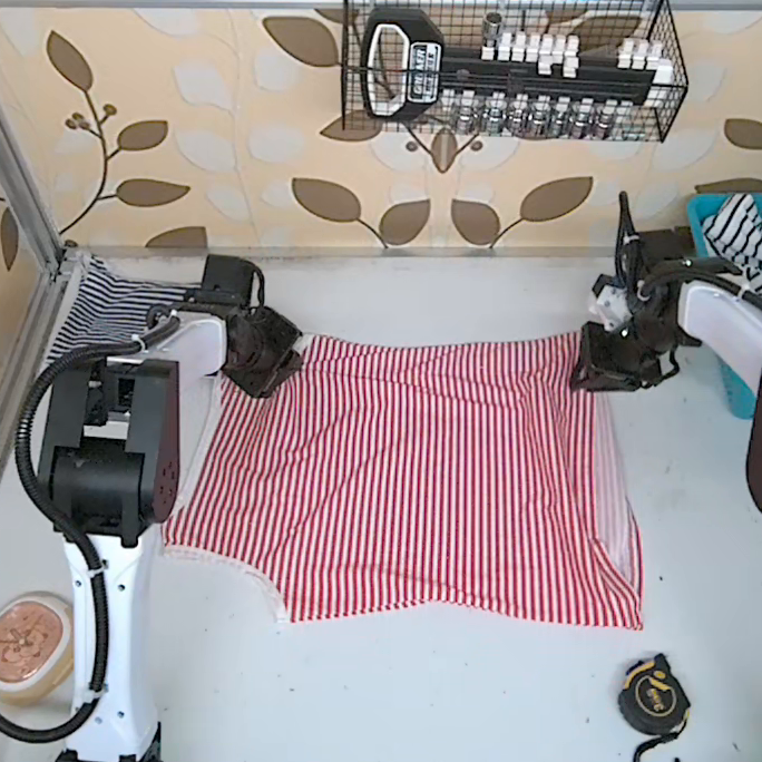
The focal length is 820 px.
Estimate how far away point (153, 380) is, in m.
0.626
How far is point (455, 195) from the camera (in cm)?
118.9
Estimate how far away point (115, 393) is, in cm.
65.9
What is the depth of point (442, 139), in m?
1.111
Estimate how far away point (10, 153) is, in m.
1.108
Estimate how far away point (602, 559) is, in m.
0.917
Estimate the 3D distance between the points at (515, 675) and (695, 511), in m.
0.298
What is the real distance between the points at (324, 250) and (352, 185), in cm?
12.7
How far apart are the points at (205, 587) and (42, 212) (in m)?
0.624
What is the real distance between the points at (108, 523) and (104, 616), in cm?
7.0
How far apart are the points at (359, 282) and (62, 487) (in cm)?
66.1
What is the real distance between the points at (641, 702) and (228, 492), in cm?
50.4
